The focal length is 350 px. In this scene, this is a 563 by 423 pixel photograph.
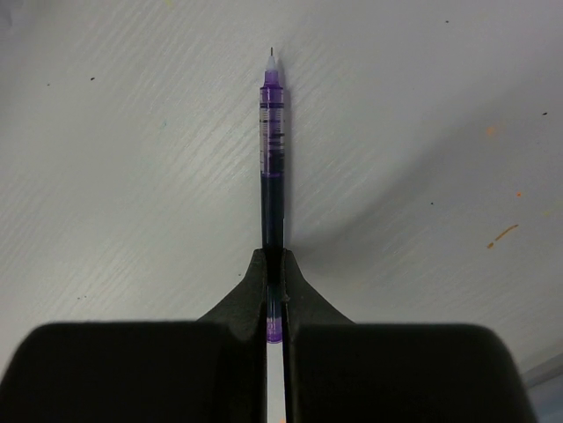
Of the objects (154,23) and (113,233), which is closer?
(154,23)

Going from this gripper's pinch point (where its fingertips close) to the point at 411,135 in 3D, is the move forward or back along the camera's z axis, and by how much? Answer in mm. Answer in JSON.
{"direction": "back", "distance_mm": 21}

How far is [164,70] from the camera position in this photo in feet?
0.471

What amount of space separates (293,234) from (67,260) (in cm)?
12.4

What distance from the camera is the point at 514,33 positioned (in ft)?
0.373

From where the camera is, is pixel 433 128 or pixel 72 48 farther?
pixel 72 48

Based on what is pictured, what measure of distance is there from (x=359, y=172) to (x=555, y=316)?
0.095m

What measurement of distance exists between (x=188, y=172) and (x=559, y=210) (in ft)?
0.477

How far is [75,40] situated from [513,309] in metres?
0.216

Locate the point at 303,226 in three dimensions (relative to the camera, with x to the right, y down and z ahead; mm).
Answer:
(10, 6, 146)

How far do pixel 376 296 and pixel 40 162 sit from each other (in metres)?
0.172

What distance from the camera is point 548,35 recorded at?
112 mm

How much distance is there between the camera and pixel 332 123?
0.134m

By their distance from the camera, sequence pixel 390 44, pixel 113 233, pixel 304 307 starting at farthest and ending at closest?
1. pixel 113 233
2. pixel 390 44
3. pixel 304 307

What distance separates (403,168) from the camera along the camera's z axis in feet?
0.433

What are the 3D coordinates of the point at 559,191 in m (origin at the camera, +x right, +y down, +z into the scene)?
(0.100, -0.007, 0.122)

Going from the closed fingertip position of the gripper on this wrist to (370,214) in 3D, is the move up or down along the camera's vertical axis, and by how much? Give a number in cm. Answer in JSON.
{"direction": "up", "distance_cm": 2.0}

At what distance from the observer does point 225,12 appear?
0.132 metres

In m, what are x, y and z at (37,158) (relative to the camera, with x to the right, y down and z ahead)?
(-0.120, -0.027, 0.169)

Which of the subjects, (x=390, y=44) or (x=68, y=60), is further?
(x=68, y=60)

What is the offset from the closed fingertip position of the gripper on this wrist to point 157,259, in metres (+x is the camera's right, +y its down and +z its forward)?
(-0.058, 0.002, 0.018)

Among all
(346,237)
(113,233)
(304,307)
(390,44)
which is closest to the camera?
(304,307)

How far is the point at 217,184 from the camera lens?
151 mm

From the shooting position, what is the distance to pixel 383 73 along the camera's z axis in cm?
12.5

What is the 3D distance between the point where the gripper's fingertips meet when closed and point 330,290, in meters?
0.028

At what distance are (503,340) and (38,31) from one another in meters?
0.239

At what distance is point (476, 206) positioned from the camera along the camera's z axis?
129 millimetres
